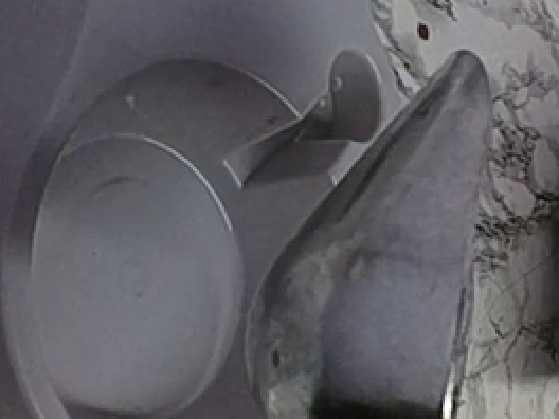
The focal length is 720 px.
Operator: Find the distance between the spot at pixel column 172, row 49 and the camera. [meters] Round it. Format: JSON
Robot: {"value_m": 0.19}
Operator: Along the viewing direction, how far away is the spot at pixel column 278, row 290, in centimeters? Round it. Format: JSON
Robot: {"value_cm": 11}
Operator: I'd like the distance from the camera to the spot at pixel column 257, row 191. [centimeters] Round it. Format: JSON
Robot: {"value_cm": 25}
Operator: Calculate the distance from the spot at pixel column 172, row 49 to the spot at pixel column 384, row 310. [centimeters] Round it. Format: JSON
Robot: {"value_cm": 11}
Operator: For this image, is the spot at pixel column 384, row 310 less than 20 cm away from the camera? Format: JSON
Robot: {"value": true}
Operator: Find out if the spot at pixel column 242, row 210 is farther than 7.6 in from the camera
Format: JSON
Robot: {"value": true}
